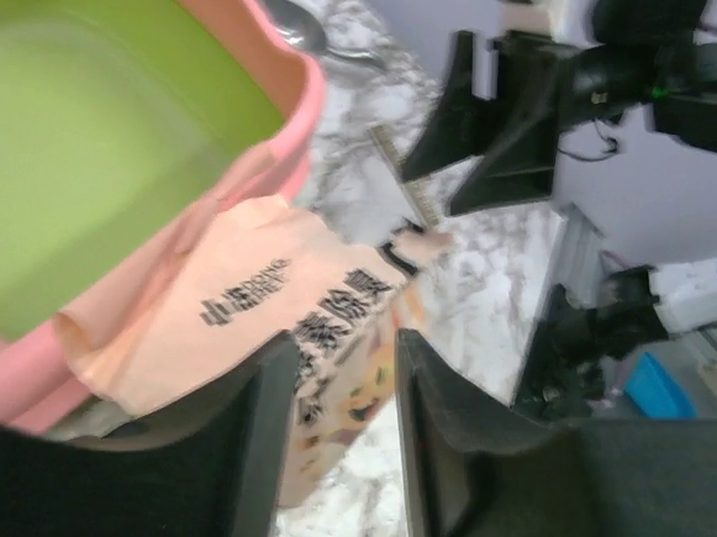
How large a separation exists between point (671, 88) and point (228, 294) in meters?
0.349

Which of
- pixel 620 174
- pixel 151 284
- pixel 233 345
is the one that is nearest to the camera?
pixel 233 345

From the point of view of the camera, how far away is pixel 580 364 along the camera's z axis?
23.90 inches

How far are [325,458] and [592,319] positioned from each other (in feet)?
1.466

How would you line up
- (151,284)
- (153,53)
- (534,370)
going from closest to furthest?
(151,284)
(153,53)
(534,370)

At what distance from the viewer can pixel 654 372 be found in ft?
2.422

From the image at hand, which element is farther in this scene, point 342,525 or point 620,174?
point 620,174

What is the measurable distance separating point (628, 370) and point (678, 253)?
243 mm

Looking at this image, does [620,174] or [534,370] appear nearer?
[534,370]

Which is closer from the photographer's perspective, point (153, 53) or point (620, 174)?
point (153, 53)

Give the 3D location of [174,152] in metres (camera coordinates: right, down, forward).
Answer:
(-0.163, -0.103, 0.433)

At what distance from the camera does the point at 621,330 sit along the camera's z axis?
0.536 metres

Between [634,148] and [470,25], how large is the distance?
311 mm

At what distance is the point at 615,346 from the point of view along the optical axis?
550mm

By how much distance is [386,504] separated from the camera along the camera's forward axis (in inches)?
15.97

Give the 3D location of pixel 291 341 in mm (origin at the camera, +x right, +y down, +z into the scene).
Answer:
(-19, 20, 136)

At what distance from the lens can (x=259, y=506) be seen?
3.84 inches

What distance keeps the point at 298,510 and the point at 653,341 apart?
42.3 centimetres

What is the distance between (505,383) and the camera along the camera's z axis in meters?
0.551

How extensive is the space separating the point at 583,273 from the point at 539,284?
0.419 feet

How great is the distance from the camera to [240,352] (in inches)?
8.06

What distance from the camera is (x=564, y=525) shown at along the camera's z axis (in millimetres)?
33

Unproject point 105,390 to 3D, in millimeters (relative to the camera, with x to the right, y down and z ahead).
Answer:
(-99, 48, 189)
